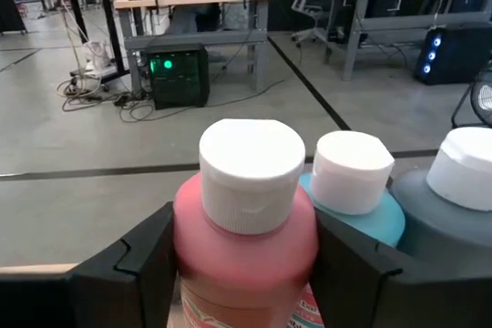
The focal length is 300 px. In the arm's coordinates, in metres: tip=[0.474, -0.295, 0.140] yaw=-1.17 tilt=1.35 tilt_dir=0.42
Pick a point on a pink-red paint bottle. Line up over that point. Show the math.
Pink-red paint bottle: pixel (243, 240)
Spot straight below the gripper: (239, 215)
Offset right in the picture ≈ -0.001 m
Offset up in the picture ≈ -0.022 m
Picture right, in the arm's axes = (cos(yaw), sin(yaw)) = (cos(-1.17), sin(-1.17)) = (0.390, -0.921)
Picture up, in the arm's axes = (-sin(yaw), cos(yaw)) = (0.921, 0.390)
Move = offset right * picture right + offset up * picture up = -0.001 * (0.390, -0.921) + (-0.022) * (0.921, 0.390) = (-0.021, -0.008) m
Target = tip + move = (0.474, -0.295) + (-0.021, -0.008) = (0.453, -0.303) m
Length of the move = sqrt((-0.021)^2 + (-0.008)^2) = 0.022 m
Lined up before the move (within 0.02 m)? 0.022 >= 0.02, so no
